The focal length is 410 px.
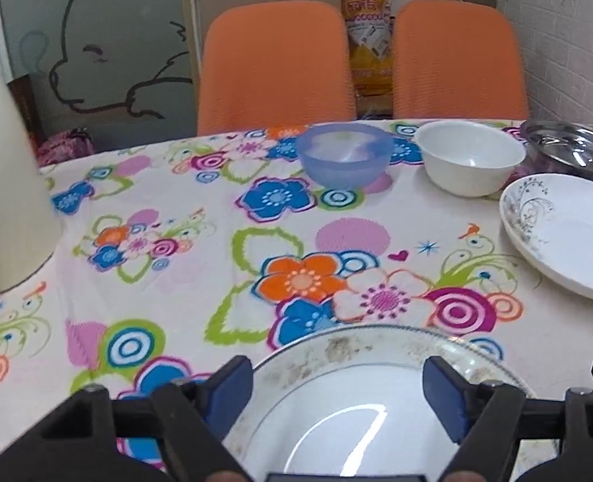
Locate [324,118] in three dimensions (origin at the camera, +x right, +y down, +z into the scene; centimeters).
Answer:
(6.0, -28.6, 91.9)

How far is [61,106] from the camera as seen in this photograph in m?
1.423

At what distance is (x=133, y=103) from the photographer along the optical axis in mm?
1458

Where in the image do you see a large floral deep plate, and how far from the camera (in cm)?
(589, 238), 31.8 cm

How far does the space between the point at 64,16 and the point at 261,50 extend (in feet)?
3.225

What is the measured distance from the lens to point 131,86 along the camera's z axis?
4.646 feet

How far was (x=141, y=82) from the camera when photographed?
1.410 meters

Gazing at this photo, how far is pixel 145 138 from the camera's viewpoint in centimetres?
154.8

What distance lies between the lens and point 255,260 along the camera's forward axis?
33.6 cm

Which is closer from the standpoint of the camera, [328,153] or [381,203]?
[381,203]

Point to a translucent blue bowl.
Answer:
(343,156)

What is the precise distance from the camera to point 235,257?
34.2 cm

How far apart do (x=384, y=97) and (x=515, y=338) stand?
1120 mm

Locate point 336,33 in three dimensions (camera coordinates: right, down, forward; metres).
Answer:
(0.080, -0.480, 0.851)

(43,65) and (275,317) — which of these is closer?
(275,317)

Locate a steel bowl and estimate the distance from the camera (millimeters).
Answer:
[575,148], 414 millimeters

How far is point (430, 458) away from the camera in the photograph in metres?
0.189

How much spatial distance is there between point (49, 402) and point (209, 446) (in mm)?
241

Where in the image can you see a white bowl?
(469, 159)

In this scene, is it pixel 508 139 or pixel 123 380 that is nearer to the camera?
pixel 123 380

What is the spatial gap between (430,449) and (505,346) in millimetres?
94
